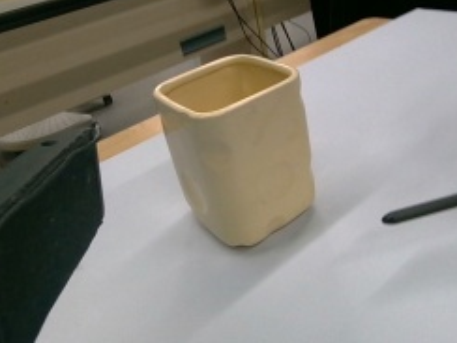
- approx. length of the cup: 0.131 meters
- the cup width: 0.093 meters
